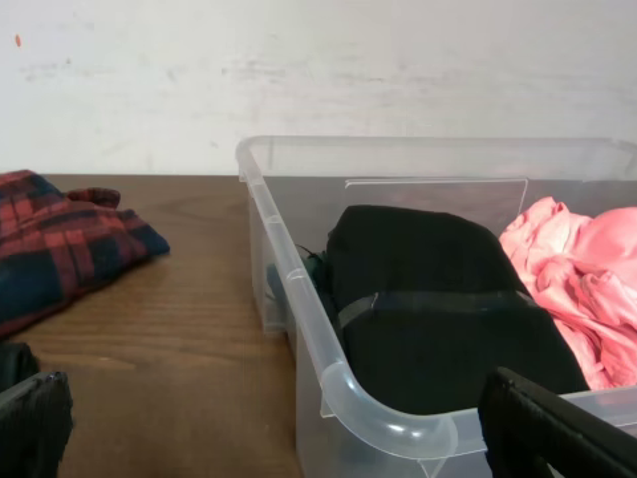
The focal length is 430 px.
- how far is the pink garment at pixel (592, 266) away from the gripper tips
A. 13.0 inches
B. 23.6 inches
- A.
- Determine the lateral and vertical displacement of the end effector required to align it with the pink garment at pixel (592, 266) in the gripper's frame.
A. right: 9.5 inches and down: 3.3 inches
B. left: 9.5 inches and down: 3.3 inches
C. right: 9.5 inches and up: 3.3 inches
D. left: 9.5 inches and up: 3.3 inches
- A.
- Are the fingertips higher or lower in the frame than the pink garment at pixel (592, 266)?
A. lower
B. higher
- A.
